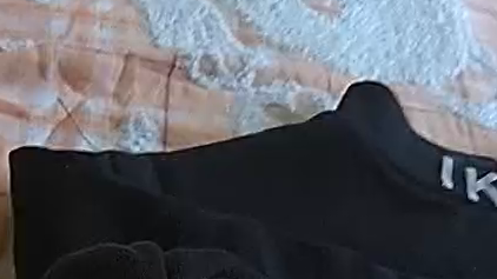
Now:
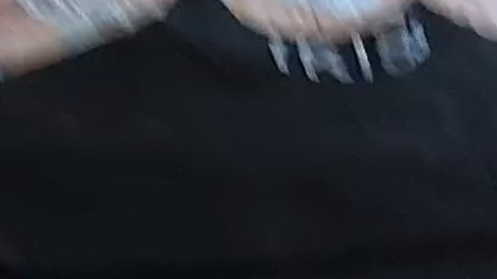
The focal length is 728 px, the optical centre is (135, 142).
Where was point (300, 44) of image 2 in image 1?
[465, 160]
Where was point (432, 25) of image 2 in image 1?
out of view
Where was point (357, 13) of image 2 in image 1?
out of view
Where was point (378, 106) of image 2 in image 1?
out of view
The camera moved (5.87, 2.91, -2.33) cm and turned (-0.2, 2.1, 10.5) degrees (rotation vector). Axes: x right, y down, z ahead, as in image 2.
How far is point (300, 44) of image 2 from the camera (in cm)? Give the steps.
Match in image 1: (465, 160)
Lens distortion: too large to triangulate
Depth by eye ≈ 32.5 cm
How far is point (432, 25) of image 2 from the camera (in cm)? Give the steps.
Match in image 1: out of view, so can't triangulate
Depth by eye ≈ 34.8 cm
